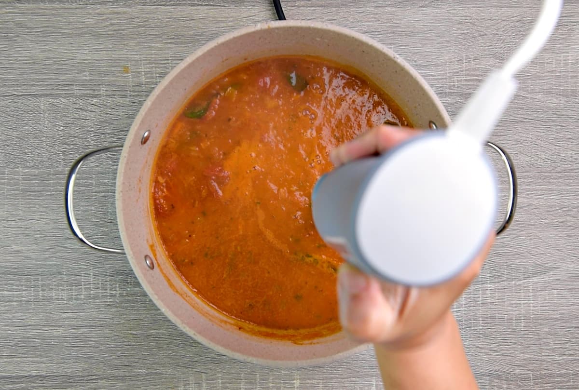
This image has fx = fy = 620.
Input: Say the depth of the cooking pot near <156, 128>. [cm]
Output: 51.9
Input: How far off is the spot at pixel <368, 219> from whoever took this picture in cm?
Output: 32.3
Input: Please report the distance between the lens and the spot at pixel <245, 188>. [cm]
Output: 54.0
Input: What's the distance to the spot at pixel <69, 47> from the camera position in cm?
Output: 57.3
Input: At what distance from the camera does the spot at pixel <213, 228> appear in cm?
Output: 54.4
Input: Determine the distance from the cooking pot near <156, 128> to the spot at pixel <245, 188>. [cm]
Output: 9.1
